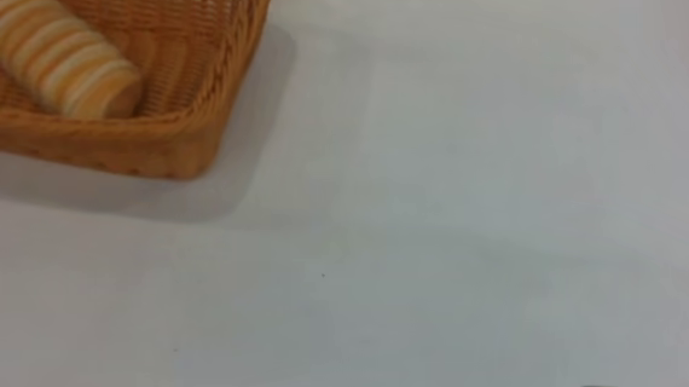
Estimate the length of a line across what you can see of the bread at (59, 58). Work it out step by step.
True size: about 6.4 cm
Endpoints: (32, 94), (87, 24)
Size in the image = sqrt((87 - 32)^2 + (94 - 24)^2) = 89 px
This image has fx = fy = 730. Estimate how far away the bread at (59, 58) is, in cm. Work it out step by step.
Depth = focal length * true size / size in the image = 730 * 6.4 / 89 = 52.5 cm
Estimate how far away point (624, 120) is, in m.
0.57
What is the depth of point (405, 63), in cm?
59.4
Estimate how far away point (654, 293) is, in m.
0.49
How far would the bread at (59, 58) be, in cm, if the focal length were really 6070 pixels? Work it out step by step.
Depth = focal length * true size / size in the image = 6070 * 6.4 / 89 = 436.5 cm
